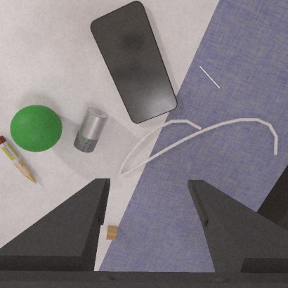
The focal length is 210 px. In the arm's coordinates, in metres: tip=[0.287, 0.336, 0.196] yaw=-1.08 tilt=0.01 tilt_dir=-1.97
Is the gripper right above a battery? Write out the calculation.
Battery: pixel (90, 130)
Going straight down, the gripper lands at: (139, 100)
Gap right in the picture ≈ -0.070 m
Gap up in the picture ≈ -0.038 m
Picture right, in the arm's axes = (cos(yaw), sin(yaw)) = (cos(-1.08), sin(-1.08)) = (0.471, -0.882)
Picture up, in the arm's axes = (-sin(yaw), cos(yaw)) = (0.882, 0.471)
Move = gap right · picture right + gap up · picture up = -0.070 · (0.471, -0.882) + (-0.038) · (0.882, 0.471) = (-0.066, 0.044) m
New position = tip + move = (0.287, 0.336) + (-0.066, 0.044) = (0.221, 0.380) m
Length of the move = √((-0.066)² + 0.044²) = 0.079 m
Lined up (within 0.02 m)? 0.079 ≥ 0.02, so no
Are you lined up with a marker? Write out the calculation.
Marker: pixel (15, 158)
Going straight down, the gripper lands at: (139, 100)
Gap right in the picture ≈ -0.199 m
Gap up in the picture ≈ -0.098 m
Picture right, in the arm's axes = (cos(yaw), sin(yaw)) = (cos(-1.08), sin(-1.08)) = (0.471, -0.882)
Picture up, in the arm's axes = (-sin(yaw), cos(yaw)) = (0.882, 0.471)
Move = gap right · picture right + gap up · picture up = -0.199 · (0.471, -0.882) + (-0.098) · (0.882, 0.471) = (-0.180, 0.129) m
New position = tip + move = (0.287, 0.336) + (-0.180, 0.129) = (0.107, 0.465) m
Length of the move = √((-0.180)² + 0.129²) = 0.221 m
Lined up (within 0.02 m)? 0.221 ≥ 0.02, so no
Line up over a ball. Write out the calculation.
Ball: pixel (36, 128)
Going straight down, the gripper lands at: (139, 100)
Gap right in the picture ≈ -0.132 m
Gap up in the picture ≈ -0.025 m
Picture right, in the arm's axes = (cos(yaw), sin(yaw)) = (cos(-1.08), sin(-1.08)) = (0.471, -0.882)
Picture up, in the arm's axes = (-sin(yaw), cos(yaw)) = (0.882, 0.471)
Move = gap right · picture right + gap up · picture up = -0.132 · (0.471, -0.882) + (-0.025) · (0.882, 0.471) = (-0.084, 0.105) m
New position = tip + move = (0.287, 0.336) + (-0.084, 0.105) = (0.203, 0.441) m
Length of the move = √((-0.084)² + 0.105²) = 0.134 m
Lined up before moving (within 0.02 m)? 0.134 ≥ 0.02, so no
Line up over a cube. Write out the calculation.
Cube: pixel (111, 232)
Going straight down, the gripper lands at: (139, 100)
Gap right in the picture ≈ -0.044 m
Gap up in the picture ≈ -0.253 m
Picture right, in the arm's axes = (cos(yaw), sin(yaw)) = (cos(-1.08), sin(-1.08)) = (0.471, -0.882)
Picture up, in the arm's axes = (-sin(yaw), cos(yaw)) = (0.882, 0.471)
Move = gap right · picture right + gap up · picture up = -0.044 · (0.471, -0.882) + (-0.253) · (0.882, 0.471) = (-0.244, -0.080) m
New position = tip + move = (0.287, 0.336) + (-0.244, -0.080) = (0.043, 0.256) m
Length of the move = √((-0.244)² + (-0.080)²) = 0.257 m
Lined up before moving (within 0.02 m)? 0.257 ≥ 0.02, so no
